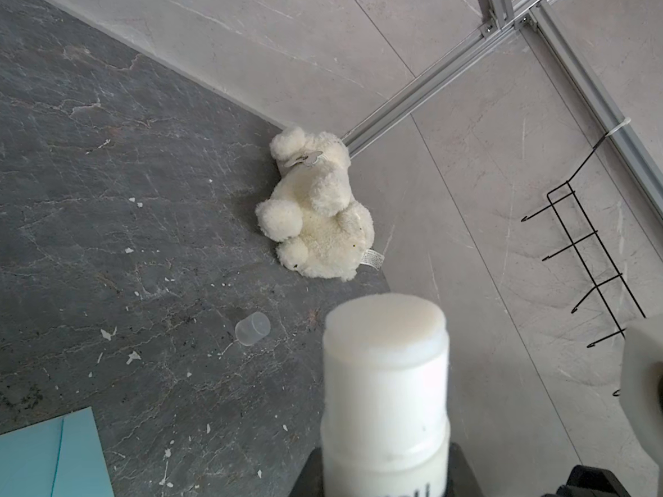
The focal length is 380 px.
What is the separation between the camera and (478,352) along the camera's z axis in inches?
26.93

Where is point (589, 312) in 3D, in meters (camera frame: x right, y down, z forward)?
(0.440, 0.101, 0.580)

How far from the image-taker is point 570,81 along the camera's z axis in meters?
0.62

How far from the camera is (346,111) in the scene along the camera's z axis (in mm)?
776

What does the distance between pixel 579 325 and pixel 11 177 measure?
731 mm

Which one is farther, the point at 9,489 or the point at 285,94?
the point at 285,94

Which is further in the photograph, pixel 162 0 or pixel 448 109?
pixel 448 109

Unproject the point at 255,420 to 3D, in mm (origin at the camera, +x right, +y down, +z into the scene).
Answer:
(-68, 152, 367)

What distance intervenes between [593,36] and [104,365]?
81.8cm

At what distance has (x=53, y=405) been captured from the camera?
0.869 feet

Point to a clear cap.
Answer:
(251, 329)

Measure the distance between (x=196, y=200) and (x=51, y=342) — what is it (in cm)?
20.4

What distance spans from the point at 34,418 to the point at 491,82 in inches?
30.83

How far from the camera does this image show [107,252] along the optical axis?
342mm

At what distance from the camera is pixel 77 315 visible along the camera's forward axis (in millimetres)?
301

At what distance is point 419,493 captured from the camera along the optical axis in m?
0.06

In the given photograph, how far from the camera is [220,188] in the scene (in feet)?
1.61

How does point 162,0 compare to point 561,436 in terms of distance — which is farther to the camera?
point 561,436
